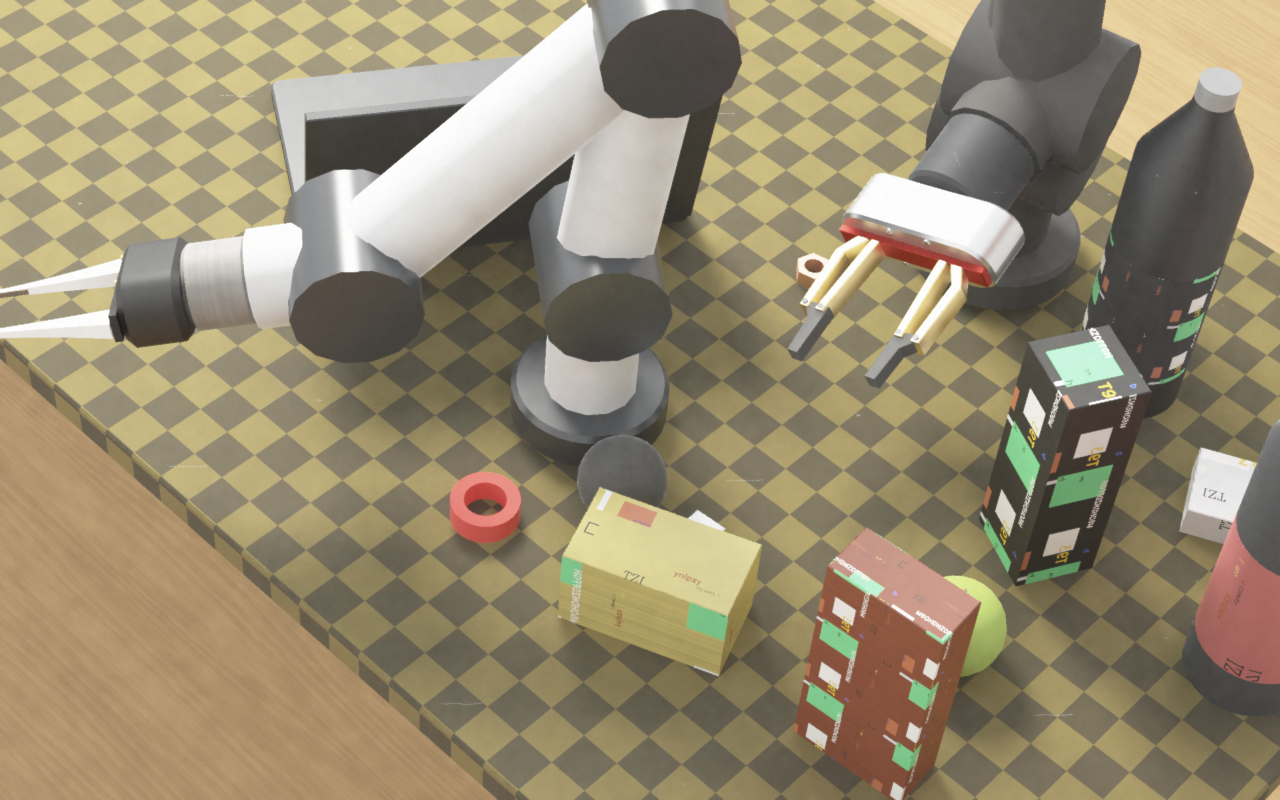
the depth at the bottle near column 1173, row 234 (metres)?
1.7 meters
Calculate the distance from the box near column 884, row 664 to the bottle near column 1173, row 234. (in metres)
0.4 meters
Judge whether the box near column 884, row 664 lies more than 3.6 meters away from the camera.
no
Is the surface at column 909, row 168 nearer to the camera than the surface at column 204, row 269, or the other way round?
the surface at column 204, row 269
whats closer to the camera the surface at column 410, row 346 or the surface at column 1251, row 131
the surface at column 410, row 346
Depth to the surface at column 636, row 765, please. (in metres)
1.6 meters
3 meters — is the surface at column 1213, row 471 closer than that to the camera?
yes
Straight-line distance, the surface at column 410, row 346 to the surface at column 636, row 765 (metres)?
0.4 meters
